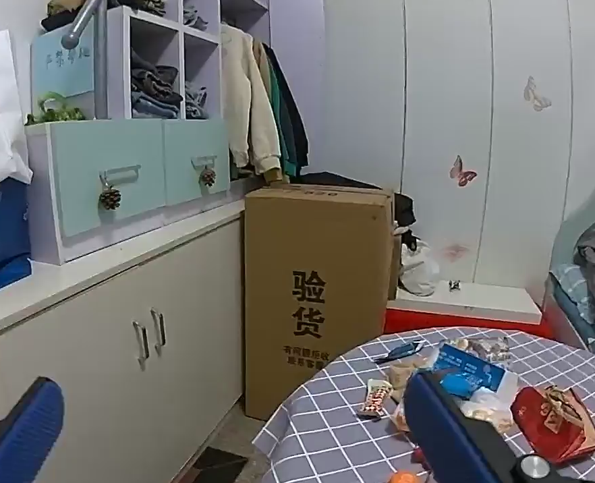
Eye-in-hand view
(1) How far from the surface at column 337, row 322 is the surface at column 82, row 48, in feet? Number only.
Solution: 3.6
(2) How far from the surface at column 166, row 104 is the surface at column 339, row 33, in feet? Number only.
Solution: 3.4
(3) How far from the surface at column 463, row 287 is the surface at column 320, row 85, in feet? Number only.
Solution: 3.6
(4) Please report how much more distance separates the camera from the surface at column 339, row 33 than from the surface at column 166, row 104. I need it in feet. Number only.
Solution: 2.2
